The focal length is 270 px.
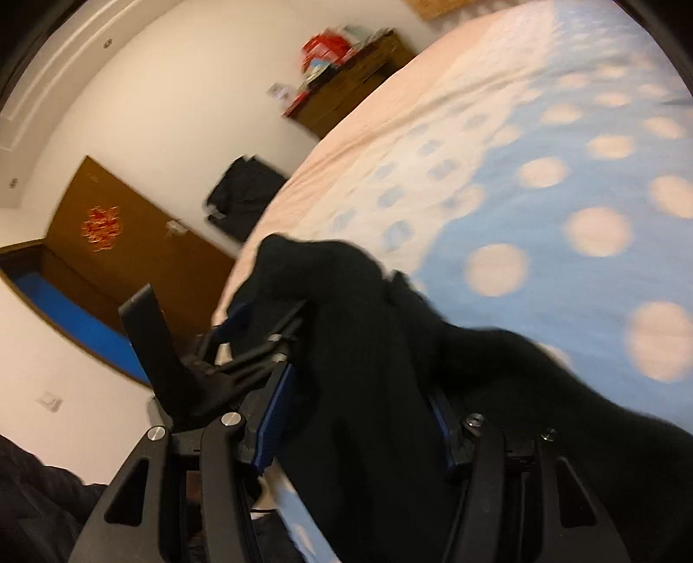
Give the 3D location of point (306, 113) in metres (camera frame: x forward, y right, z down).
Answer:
(1.577, -0.306, -1.329)

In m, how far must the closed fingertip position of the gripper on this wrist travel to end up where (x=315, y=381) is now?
0.055

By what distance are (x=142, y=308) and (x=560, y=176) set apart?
27.6 cm

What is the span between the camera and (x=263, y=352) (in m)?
0.185

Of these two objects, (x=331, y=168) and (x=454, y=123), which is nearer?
(x=454, y=123)

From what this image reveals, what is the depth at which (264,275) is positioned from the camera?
0.277 m

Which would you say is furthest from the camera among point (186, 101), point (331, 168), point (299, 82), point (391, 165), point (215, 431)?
point (299, 82)

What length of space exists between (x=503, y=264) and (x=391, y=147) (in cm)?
25.7

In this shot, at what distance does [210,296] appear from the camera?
1871 mm

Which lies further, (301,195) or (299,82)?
(299,82)

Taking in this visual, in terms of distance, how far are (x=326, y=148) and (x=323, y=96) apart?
1.269m

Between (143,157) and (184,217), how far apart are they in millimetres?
652

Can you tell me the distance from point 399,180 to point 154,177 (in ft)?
6.916

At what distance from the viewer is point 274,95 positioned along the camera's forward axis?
1571 millimetres

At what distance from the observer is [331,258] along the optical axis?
202 millimetres

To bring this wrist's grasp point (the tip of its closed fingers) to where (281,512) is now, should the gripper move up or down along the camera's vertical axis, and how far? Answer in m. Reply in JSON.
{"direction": "down", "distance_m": 0.113}

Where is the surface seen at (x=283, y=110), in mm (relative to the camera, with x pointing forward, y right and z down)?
(1706, -524, -1498)

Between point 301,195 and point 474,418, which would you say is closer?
point 474,418

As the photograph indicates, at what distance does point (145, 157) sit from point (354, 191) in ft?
6.962

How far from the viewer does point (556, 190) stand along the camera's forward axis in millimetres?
111

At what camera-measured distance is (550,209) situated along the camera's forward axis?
0.110 meters

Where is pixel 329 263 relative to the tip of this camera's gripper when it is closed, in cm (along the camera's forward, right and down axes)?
(7.3, -1.6, -6.2)

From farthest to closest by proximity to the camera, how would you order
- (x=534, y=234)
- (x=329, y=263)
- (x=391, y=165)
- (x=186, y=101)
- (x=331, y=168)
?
(x=186, y=101) > (x=331, y=168) > (x=391, y=165) > (x=329, y=263) > (x=534, y=234)

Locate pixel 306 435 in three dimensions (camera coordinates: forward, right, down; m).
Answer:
(0.161, -0.028, 0.093)

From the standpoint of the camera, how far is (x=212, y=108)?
4.859ft

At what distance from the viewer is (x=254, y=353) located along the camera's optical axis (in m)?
0.185

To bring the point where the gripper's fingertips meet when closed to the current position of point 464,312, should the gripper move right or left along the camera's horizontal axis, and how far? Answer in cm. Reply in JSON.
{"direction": "right", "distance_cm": 5.9}
